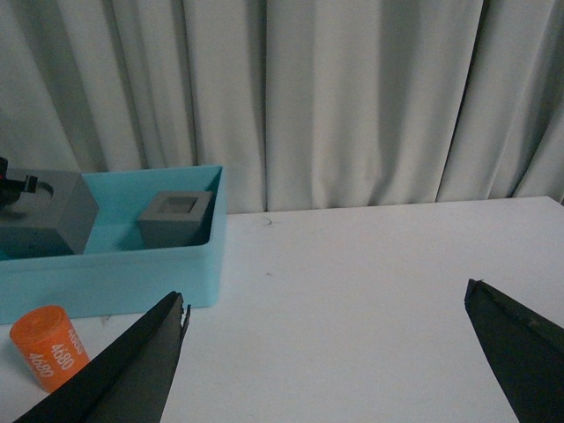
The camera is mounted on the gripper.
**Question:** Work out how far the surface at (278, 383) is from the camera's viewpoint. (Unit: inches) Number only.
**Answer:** 14.4

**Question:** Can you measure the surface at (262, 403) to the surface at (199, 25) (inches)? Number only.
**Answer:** 18.5

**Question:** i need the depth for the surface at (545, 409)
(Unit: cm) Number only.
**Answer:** 7.5

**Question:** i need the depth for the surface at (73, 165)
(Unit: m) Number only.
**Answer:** 0.585

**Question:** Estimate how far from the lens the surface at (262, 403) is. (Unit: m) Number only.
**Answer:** 0.348

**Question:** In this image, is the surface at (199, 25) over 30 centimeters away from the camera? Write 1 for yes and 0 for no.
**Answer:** 1

